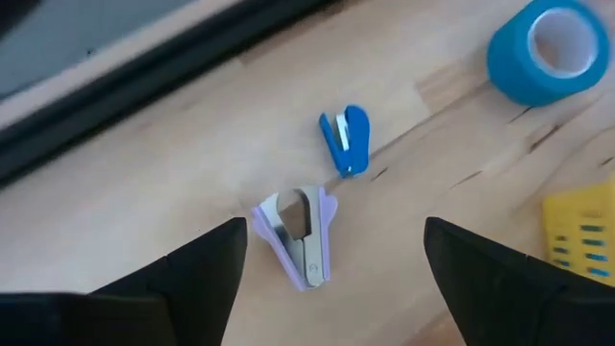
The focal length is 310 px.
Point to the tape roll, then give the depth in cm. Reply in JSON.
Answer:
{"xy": [553, 48], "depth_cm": 19.8}

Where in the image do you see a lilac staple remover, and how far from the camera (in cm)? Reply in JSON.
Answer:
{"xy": [300, 234], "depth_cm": 18.1}

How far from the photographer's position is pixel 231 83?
188 mm

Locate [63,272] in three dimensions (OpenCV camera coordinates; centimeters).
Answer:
(-13.5, 5.3, 16.9)

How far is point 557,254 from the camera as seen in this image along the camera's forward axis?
18.1 centimetres

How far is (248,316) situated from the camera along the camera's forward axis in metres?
0.174

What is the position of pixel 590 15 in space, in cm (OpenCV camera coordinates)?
(16.6, -9.5, 18.3)

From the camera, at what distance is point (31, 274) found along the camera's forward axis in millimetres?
168

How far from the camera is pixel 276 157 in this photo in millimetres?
185

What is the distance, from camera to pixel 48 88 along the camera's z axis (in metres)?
0.179

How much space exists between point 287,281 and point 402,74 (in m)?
0.145

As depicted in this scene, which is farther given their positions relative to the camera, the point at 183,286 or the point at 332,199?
the point at 332,199

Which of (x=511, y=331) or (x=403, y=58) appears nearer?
(x=511, y=331)

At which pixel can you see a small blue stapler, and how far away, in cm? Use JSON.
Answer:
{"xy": [346, 139], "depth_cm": 17.5}

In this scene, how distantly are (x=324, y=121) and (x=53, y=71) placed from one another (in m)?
0.162

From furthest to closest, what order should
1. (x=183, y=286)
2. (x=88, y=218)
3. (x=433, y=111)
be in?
(x=433, y=111) → (x=88, y=218) → (x=183, y=286)

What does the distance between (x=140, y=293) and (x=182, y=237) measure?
0.418 feet

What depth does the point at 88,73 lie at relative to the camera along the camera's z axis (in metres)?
0.182

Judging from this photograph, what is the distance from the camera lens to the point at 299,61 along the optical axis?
0.193m

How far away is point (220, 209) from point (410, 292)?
0.399 ft
